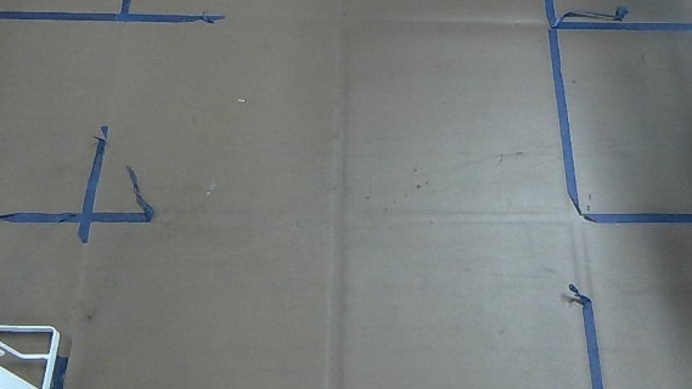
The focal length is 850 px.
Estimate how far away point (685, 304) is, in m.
0.83
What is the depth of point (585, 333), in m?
0.81
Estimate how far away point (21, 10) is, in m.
0.96
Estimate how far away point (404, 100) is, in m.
0.92
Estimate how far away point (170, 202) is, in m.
0.86
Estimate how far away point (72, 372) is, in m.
0.77
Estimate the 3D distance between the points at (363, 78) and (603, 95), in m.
0.27
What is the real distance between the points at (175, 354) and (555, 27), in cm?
53.8
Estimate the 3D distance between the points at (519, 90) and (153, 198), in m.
0.41
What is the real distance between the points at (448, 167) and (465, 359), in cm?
19.5
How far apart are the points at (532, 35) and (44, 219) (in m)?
0.56
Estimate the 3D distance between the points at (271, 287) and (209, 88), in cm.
23.6
